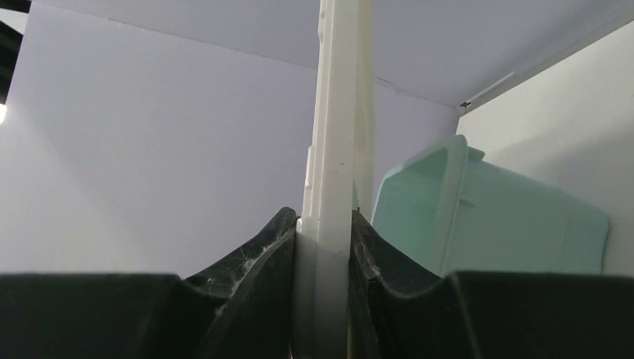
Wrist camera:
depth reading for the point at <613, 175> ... 28 centimeters
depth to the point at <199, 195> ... 74 centimeters
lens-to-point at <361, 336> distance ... 8 centimeters
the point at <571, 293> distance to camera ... 3 centimeters
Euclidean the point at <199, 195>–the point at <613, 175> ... 67 centimeters
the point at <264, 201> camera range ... 73 centimeters
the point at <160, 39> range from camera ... 77 centimeters
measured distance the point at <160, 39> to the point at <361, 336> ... 85 centimeters
